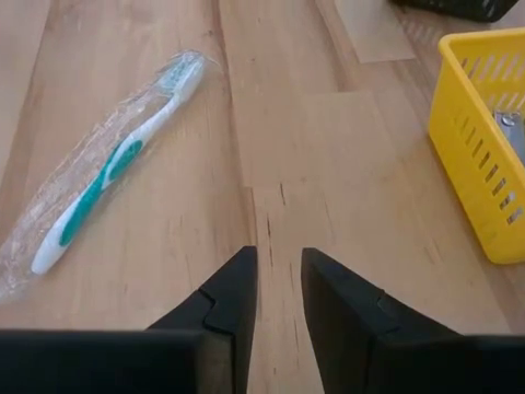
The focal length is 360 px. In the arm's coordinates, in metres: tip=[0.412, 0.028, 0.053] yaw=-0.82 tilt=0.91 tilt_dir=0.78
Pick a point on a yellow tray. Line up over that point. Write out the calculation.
Yellow tray: pixel (474, 142)
Going straight down, the gripper lands at: (279, 312)
Error right in the image ≈ 0.090 m
Error up in the image ≈ 0.066 m
Image right, in the arm's axes = (cos(yaw), sin(yaw)) = (cos(-0.82), sin(-0.82)) = (0.682, -0.731)
Image up, in the arm's axes = (-sin(yaw), cos(yaw)) = (0.731, 0.682)
Move = error right · image right + error up · image up = 0.090 · (0.682, -0.731) + 0.066 · (0.731, 0.682) = (0.110, -0.021) m
Goal = tip + move = (0.412, 0.028) + (0.110, -0.021) = (0.522, 0.007) m
Distance to move = √(0.110² + (-0.021)²) = 0.112 m
Already lined up (within 0.02 m)? 0.112 ≥ 0.02, so no
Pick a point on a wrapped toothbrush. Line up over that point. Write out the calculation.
Wrapped toothbrush: pixel (102, 175)
Going straight down, the gripper lands at: (279, 312)
Error right in the image ≈ -0.094 m
Error up in the image ≈ 0.070 m
Image right, in the arm's axes = (cos(yaw), sin(yaw)) = (cos(-0.82), sin(-0.82)) = (0.682, -0.731)
Image up, in the arm's axes = (-sin(yaw), cos(yaw)) = (0.731, 0.682)
Move = error right · image right + error up · image up = -0.094 · (0.682, -0.731) + 0.070 · (0.731, 0.682) = (-0.013, 0.116) m
Goal = tip + move = (0.412, 0.028) + (-0.013, 0.116) = (0.399, 0.144) m
Distance to move = √((-0.013)² + 0.116²) = 0.117 m
Already lined up (within 0.02 m)? 0.117 ≥ 0.02, so no
